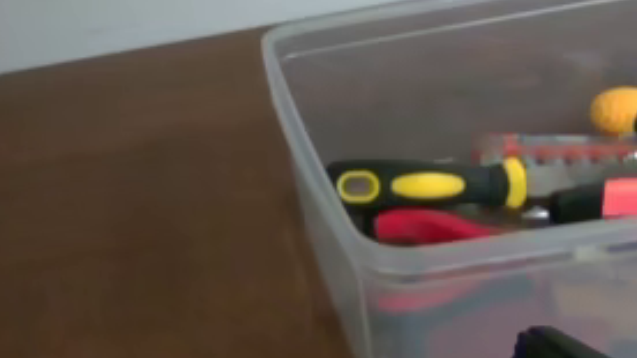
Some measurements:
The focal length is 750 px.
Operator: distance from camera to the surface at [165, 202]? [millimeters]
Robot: 439 millimeters, roughly.
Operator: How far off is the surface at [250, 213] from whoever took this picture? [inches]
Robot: Around 16.7 inches.
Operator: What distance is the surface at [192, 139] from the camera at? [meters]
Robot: Approximately 0.493 meters.
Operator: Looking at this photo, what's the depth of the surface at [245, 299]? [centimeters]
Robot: Approximately 37.2 centimeters.
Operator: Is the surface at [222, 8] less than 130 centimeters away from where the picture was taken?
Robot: Yes
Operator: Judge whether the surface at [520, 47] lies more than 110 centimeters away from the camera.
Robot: No
